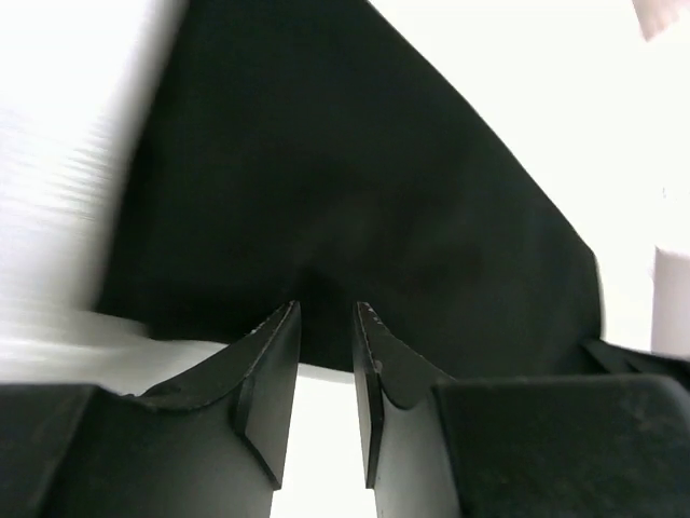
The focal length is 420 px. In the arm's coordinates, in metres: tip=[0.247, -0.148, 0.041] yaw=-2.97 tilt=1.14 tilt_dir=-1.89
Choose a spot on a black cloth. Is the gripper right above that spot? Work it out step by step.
Black cloth: at (313, 167)
Where the gripper would land: (276, 309)
Offset right in the image ≈ 0.014 m
Offset up in the image ≈ 0.059 m
Image right, in the arm's axes = (cos(yaw), sin(yaw)) = (cos(-2.97), sin(-2.97)) = (-0.985, -0.171)
Image up, in the arm's axes = (-sin(yaw), cos(yaw)) = (0.171, -0.985)
Move = offset right · image right + offset up · image up = 0.014 · (-0.985, -0.171) + 0.059 · (0.171, -0.985) = (-0.004, -0.061) m
New position = tip + move = (0.247, -0.148) + (-0.004, -0.061) = (0.243, -0.209) m
Length of the move = √((-0.004)² + (-0.061)²) = 0.061 m
Lined up (within 0.02 m)? 0.061 ≥ 0.02, so no
